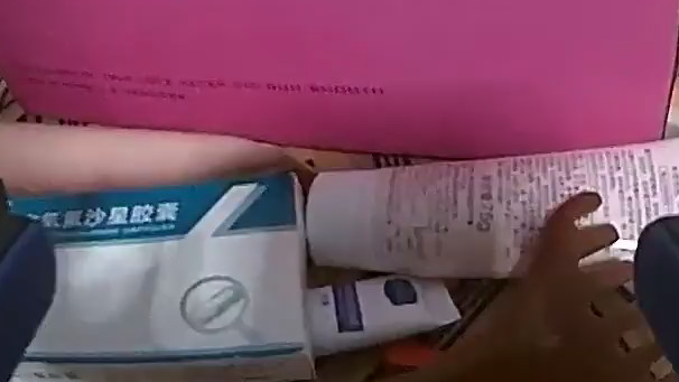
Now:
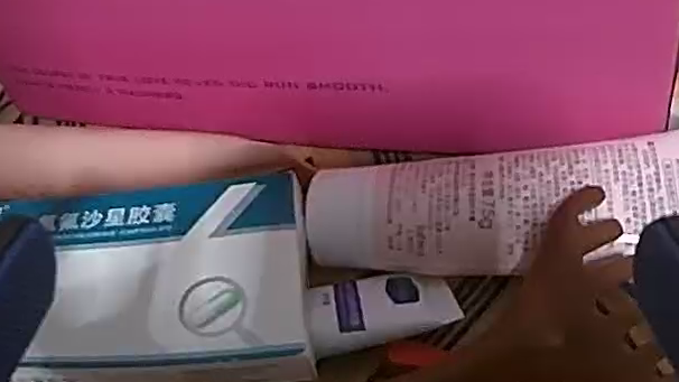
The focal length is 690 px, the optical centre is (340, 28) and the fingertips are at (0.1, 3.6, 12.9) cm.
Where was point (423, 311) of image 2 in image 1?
[421, 312]
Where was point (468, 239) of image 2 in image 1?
[466, 241]
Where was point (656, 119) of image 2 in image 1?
[653, 127]
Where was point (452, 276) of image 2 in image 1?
[449, 277]
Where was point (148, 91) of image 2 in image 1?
[152, 91]
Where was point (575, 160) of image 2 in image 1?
[572, 166]
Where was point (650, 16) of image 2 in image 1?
[648, 25]
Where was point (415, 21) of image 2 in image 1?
[414, 32]
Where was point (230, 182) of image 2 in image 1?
[232, 182]
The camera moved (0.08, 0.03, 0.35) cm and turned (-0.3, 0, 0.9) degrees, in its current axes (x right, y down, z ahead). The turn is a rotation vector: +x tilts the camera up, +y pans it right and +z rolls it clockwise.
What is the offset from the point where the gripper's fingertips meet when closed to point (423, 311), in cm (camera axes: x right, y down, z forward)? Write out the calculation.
Same point in image 1: (421, 312)
Lens distortion: too large to triangulate
Estimated depth ≈ 18.4 cm
Right of the camera ≈ 2.4 cm
Down from the camera ≈ 8.1 cm
From the fingertips = (right, down, depth) - fingertips = (2.4, 8.1, 18.4) - (0.1, 3.6, 12.9) = (2.3, 4.5, 5.5) cm
Would the fingertips close on that exact spot? no
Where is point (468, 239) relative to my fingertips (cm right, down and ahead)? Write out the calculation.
Same point in image 1: (466, 241)
Lens distortion: small
Without the rotation = (466, 241) rotated by (0.3, 0, -0.9) degrees = (469, 235)
Parallax in y = 235 - 239 = -4 px, too small to triangulate
Estimated depth ≈ 19.3 cm
Right of the camera ≈ 3.8 cm
Down from the camera ≈ 6.2 cm
From the fingertips = (right, down, depth) - fingertips = (3.8, 6.2, 19.3) - (0.1, 3.6, 12.9) = (3.7, 2.6, 6.4) cm
Would the fingertips close on that exact spot? no
